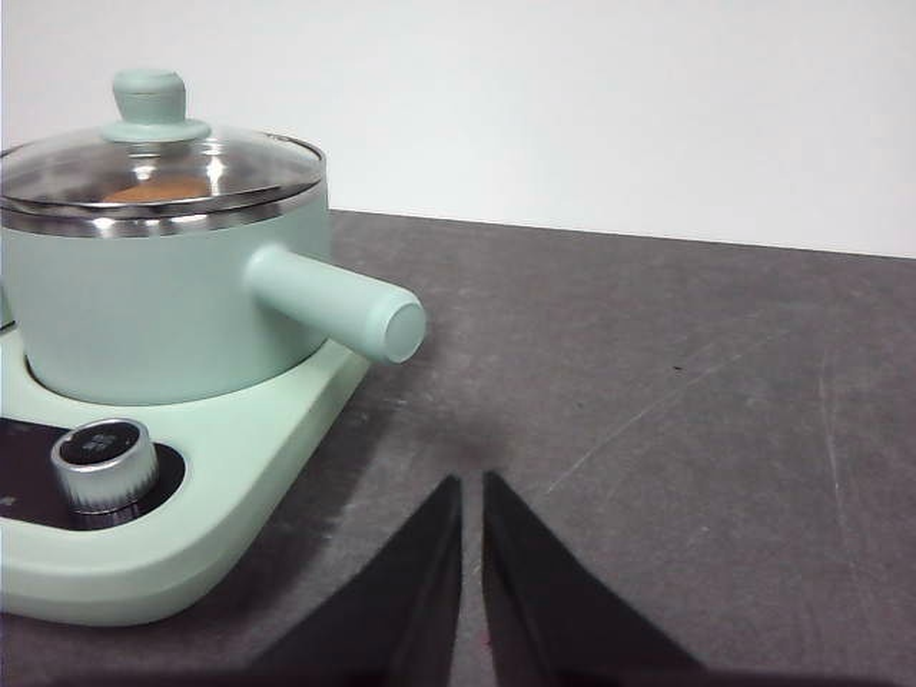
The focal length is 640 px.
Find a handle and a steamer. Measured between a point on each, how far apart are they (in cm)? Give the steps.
Handle: at (335, 304), depth ≈ 25.4 cm
Steamer: at (143, 307), depth ≈ 27.1 cm
Offset in the image plane ≈ 8.3 cm
Depth offset = 27.1 - 25.4 = 1.7 cm
Straight-line distance = sqrt(offset in the image plane^2 + depth offset^2) = sqrt(8.3^2 + 1.7^2) = 8.5 cm
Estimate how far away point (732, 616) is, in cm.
27.0
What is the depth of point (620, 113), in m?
0.662
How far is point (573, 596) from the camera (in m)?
0.079
